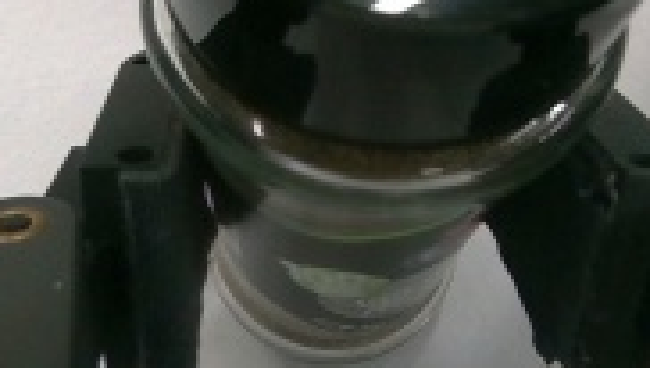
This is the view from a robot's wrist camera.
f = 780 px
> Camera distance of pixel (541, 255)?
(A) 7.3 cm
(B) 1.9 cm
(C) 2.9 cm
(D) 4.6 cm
(A)
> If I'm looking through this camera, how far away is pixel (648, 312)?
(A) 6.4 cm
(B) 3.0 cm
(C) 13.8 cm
(A)
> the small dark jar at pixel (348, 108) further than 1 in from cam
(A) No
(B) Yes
(B)
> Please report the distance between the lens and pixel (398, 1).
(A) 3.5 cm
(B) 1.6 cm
(A)
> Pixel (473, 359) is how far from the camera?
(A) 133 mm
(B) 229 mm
(A)
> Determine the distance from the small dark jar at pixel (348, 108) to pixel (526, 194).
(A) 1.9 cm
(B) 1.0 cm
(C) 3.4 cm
(C)
